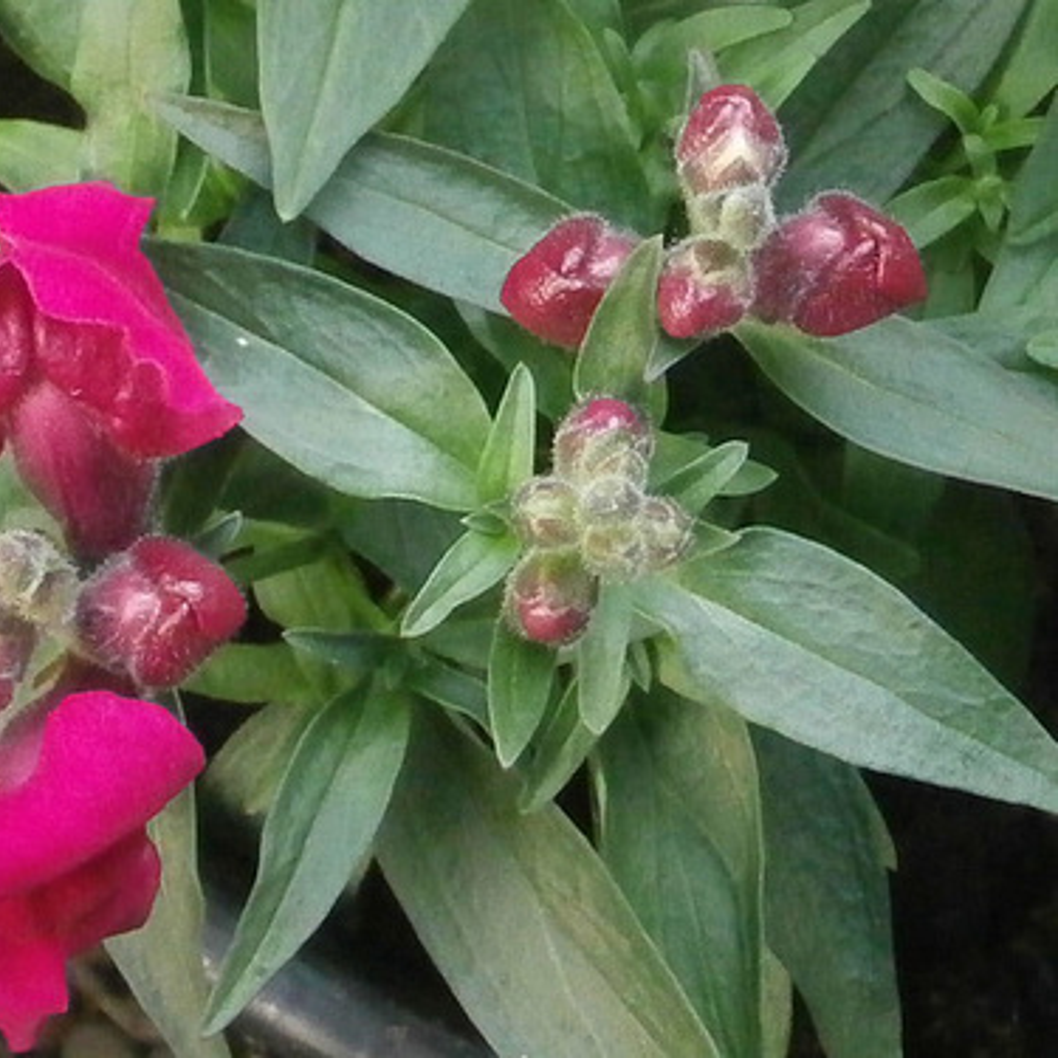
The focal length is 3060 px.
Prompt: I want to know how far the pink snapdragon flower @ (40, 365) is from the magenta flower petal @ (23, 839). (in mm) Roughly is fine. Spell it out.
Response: Thirty-six millimetres.

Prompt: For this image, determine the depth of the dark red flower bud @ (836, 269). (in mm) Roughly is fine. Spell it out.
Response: Two hundred thirty-four millimetres.

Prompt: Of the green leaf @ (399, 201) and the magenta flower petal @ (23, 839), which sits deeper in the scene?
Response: The green leaf.

